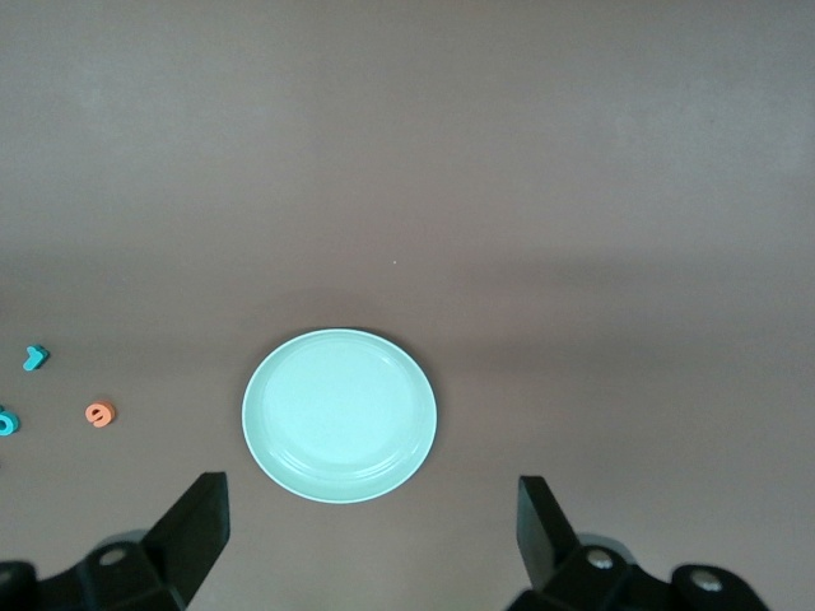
1. Would the gripper still be short of the green plate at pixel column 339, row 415 after advancing 0.5 m in the direction it points?
(A) No
(B) Yes
(A) No
2. How far laterally do the gripper fingers have to travel to be aligned with the green plate?
(A) 0.061 m to the right
(B) 0.061 m to the left
(B) 0.061 m to the left
